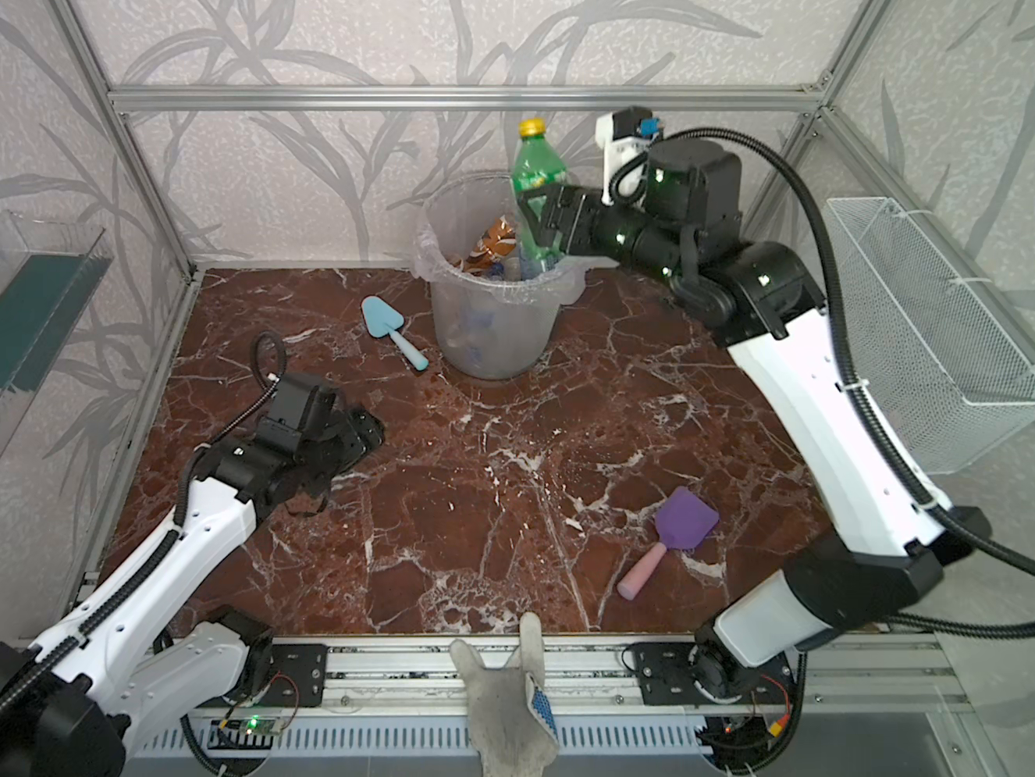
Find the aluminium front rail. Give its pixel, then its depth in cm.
(371, 670), 76.8 cm
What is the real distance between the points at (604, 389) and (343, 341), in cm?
49.9
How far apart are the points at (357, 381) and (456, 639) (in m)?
0.458
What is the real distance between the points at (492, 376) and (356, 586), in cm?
42.1
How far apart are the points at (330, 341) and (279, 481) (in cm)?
57.7
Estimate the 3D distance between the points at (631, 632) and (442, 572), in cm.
27.3
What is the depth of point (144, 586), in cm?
45.0
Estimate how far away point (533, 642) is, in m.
0.771
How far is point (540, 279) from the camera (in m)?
0.831
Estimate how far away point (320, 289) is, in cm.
121.0
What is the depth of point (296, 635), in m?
0.790
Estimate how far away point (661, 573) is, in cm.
83.7
